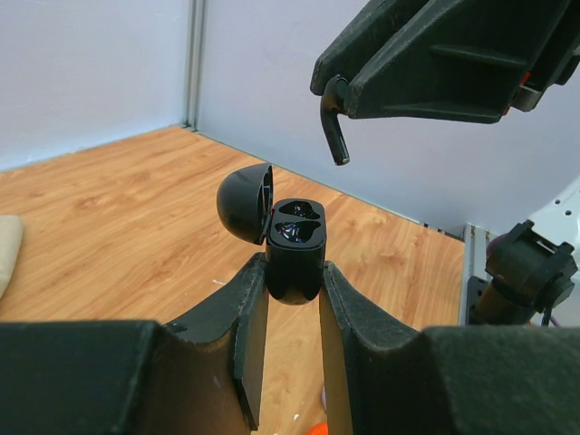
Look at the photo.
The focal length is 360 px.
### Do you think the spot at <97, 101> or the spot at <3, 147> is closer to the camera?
spot at <3, 147>

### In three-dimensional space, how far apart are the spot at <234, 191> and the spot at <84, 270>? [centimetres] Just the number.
38.9

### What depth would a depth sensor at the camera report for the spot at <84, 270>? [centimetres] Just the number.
42.0

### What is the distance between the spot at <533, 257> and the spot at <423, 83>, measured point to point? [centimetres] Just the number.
36.5

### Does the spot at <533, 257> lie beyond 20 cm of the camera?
yes

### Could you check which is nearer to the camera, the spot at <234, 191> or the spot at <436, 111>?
spot at <234, 191>

